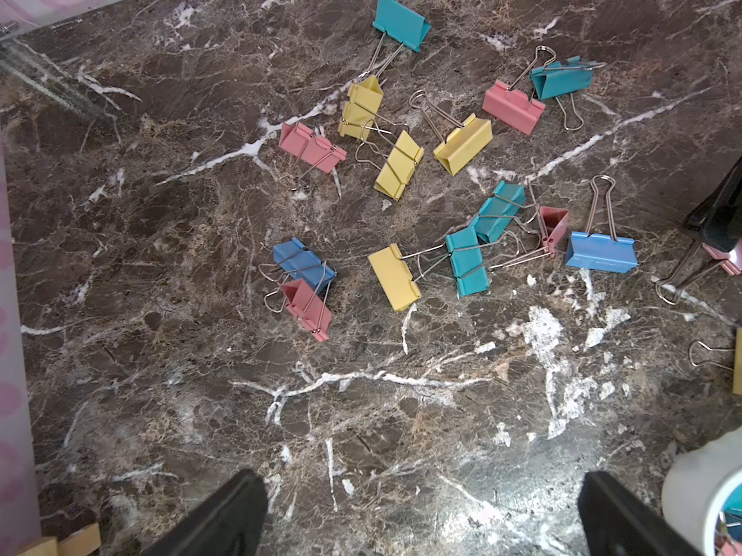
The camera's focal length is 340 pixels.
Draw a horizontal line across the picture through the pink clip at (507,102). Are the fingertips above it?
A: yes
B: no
B: no
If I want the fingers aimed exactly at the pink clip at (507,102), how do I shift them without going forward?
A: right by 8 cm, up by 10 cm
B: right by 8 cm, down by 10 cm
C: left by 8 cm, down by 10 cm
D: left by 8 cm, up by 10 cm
A: right by 8 cm, up by 10 cm
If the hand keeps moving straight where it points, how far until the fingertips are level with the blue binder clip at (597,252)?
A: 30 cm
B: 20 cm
B: 20 cm
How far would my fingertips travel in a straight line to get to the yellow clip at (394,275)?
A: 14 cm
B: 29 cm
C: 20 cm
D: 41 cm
C: 20 cm
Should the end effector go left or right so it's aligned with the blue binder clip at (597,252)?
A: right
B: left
A: right
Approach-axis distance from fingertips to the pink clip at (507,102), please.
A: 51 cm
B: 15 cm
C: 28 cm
C: 28 cm
